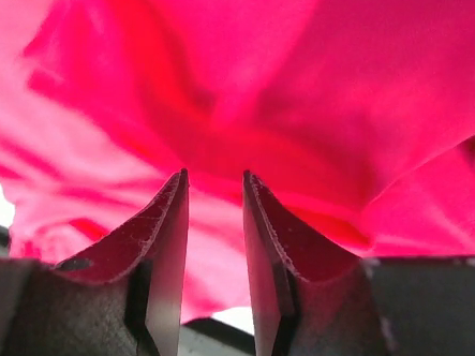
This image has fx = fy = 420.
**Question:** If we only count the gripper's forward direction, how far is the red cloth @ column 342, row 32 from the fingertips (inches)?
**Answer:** roughly 1.2 in

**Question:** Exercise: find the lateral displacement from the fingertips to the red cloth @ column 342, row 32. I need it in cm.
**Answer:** 4.3 cm to the right

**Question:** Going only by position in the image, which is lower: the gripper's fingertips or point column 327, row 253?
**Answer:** point column 327, row 253

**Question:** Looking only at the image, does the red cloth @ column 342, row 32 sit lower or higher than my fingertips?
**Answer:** higher

